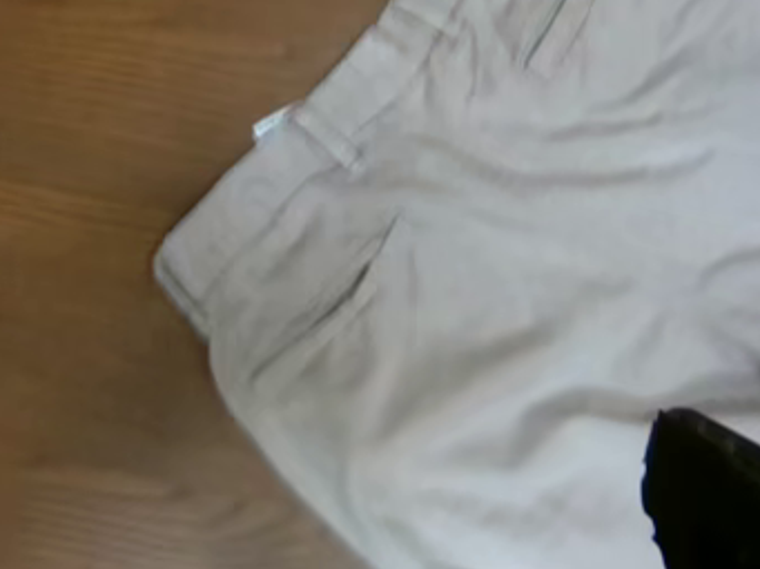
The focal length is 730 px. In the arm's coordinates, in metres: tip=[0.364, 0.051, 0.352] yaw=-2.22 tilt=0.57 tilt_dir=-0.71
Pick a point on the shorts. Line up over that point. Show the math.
Shorts: at (629, 197)
Going straight down, the gripper lands at: (282, 294)
Offset right in the picture ≈ 0.222 m
Offset up in the picture ≈ 0.063 m
Picture right, in the arm's axes = (cos(yaw), sin(yaw)) = (cos(-2.22), sin(-2.22)) = (-0.605, -0.797)
Picture up, in the arm's axes = (-sin(yaw), cos(yaw)) = (0.797, -0.605)
Move = offset right · picture right + offset up · picture up = 0.222 · (-0.605, -0.797) + 0.063 · (0.797, -0.605) = (-0.084, -0.215) m
New position = tip + move = (0.364, 0.051) + (-0.084, -0.215) = (0.280, -0.164) m
Length of the move = √((-0.084)² + (-0.215)²) = 0.231 m
Lined up before moving (within 0.02 m)? 0.231 ≥ 0.02, so no
